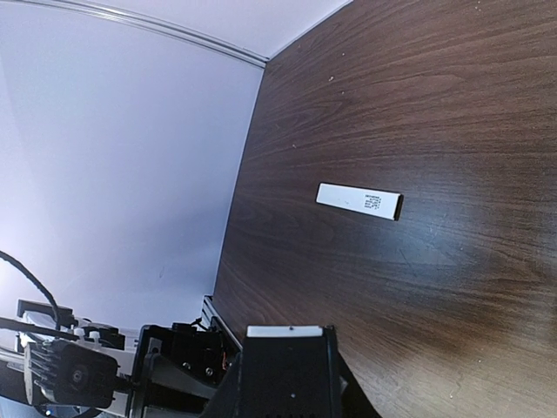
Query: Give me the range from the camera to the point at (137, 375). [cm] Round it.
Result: 17 cm
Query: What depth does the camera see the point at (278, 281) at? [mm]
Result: 486 mm
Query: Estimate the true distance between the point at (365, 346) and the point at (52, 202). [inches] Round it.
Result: 30 in
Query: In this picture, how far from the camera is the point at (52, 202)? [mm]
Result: 606 mm
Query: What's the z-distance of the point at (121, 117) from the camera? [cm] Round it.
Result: 68 cm
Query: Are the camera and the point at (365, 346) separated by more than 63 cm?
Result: nope
